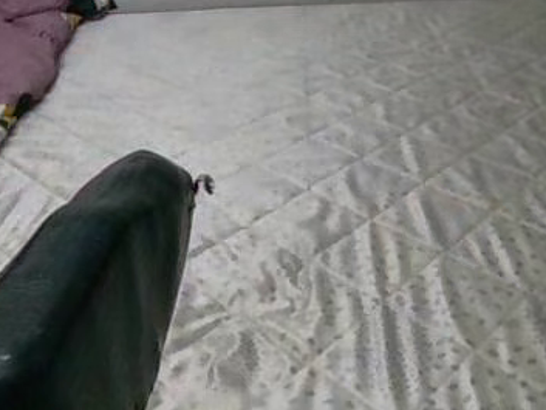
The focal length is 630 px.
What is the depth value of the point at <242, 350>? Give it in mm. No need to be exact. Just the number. 560
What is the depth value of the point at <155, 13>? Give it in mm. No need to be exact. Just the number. 1363
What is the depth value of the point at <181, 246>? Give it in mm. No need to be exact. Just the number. 99
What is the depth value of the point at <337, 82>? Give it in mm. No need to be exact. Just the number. 997
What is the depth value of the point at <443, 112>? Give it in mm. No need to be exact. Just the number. 884
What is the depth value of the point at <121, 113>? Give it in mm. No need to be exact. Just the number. 970
